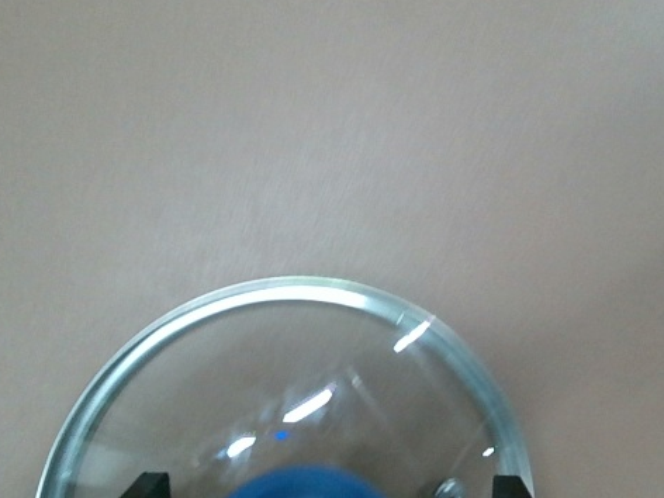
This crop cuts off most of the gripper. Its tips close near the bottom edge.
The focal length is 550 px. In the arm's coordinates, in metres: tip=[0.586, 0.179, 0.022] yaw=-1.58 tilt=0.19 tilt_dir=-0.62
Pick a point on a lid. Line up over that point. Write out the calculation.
Lid: pixel (284, 396)
Going straight down, the gripper lands at: (334, 485)
Offset right in the image ~ -0.016 m
Offset up in the image ~ 0.024 m
Image right, in the arm's axes = (cos(yaw), sin(yaw)) = (cos(-1.58), sin(-1.58)) = (-0.009, -1.000)
Image up, in the arm's axes = (-sin(yaw), cos(yaw)) = (1.000, -0.009)
Move = offset right * image right + offset up * image up = -0.016 * (-0.009, -1.000) + 0.024 * (1.000, -0.009) = (0.024, 0.016) m
Target = tip + move = (0.586, 0.179) + (0.024, 0.016) = (0.610, 0.195) m
Distance to move = sqrt(0.024**2 + 0.016**2) = 0.029 m
Already lined up (within 0.02 m)? 0.029 >= 0.02, so no
